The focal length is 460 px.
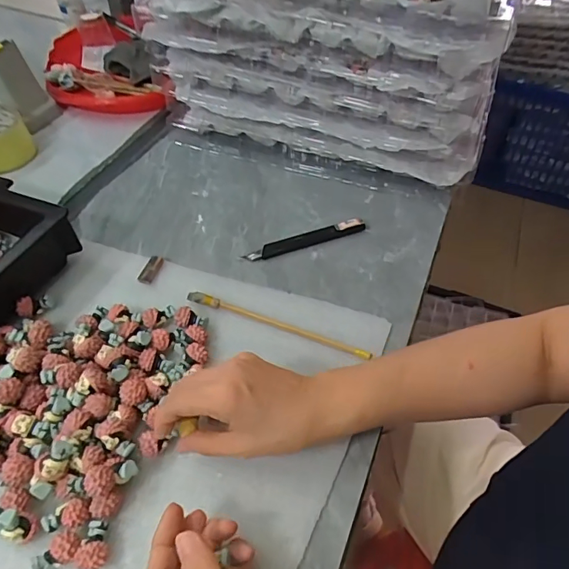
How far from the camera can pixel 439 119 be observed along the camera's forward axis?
48.2 cm

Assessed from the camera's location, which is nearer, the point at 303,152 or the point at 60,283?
the point at 60,283

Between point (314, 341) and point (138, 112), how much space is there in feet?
1.48

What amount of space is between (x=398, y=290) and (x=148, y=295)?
251 millimetres

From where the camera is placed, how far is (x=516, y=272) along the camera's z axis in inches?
74.51

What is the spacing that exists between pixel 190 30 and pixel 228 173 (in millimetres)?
163

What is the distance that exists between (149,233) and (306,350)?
0.24 m

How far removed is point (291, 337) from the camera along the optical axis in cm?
42.4

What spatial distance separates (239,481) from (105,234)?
0.32 m

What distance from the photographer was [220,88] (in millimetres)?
581

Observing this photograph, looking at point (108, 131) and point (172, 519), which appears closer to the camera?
point (172, 519)

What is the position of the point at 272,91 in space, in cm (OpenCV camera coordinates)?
(-1.1, -23.0, 55.7)

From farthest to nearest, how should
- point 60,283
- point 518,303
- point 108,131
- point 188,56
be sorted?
1. point 518,303
2. point 108,131
3. point 188,56
4. point 60,283

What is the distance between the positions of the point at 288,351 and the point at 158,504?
0.515 feet

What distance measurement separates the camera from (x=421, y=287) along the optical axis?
467 mm

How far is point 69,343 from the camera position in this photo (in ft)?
1.34

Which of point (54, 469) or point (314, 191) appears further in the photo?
point (314, 191)

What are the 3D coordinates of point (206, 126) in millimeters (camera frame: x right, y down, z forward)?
(-99, -209, 625)

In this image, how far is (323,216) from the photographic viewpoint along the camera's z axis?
1.771 feet

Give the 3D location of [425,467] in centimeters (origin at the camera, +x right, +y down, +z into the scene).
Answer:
(17.6, 22.6, 54.3)

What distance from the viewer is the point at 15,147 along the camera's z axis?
61.7cm

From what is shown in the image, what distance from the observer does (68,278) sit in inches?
19.33

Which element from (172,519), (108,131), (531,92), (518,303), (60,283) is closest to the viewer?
(172,519)
